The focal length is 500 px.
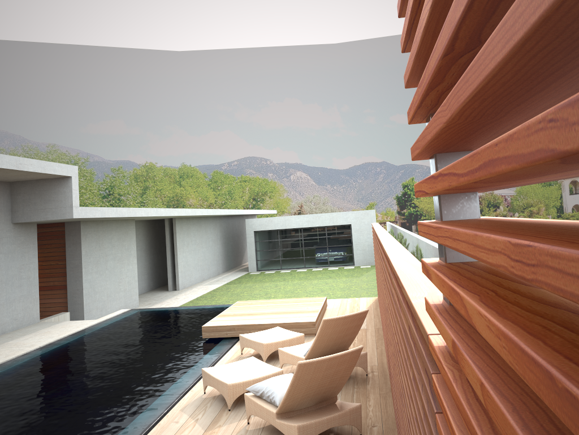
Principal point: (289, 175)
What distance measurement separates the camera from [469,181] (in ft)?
1.81

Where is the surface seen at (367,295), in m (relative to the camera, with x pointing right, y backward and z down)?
(2.47, -15.77, 3.79)

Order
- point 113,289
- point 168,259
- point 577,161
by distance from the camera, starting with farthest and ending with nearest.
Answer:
point 168,259, point 113,289, point 577,161

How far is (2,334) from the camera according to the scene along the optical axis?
34.8 feet

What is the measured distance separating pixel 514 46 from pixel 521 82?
12 cm

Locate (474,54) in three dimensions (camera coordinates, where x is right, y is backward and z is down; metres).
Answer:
(0.24, -0.65, -0.16)

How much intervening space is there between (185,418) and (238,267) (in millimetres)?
24557

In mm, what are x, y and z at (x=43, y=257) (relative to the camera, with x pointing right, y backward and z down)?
(-6984, -14204, 2341)

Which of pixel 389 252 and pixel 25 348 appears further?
pixel 25 348

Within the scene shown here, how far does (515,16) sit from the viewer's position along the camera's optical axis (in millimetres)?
352

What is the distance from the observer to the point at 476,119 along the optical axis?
651 mm

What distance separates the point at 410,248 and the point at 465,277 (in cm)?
1843

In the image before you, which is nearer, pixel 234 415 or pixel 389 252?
pixel 389 252

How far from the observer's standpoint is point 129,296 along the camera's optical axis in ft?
53.3

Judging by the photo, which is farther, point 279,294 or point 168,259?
point 168,259

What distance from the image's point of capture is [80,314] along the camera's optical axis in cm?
1366

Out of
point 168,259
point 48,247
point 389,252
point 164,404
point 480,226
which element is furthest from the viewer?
point 168,259

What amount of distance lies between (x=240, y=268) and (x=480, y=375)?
28.5m

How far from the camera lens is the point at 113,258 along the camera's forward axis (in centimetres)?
1545

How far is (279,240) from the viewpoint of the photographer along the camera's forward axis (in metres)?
26.2

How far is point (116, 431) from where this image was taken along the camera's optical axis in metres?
5.07

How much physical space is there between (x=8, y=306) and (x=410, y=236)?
12.6 meters

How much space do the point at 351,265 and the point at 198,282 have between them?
780 cm
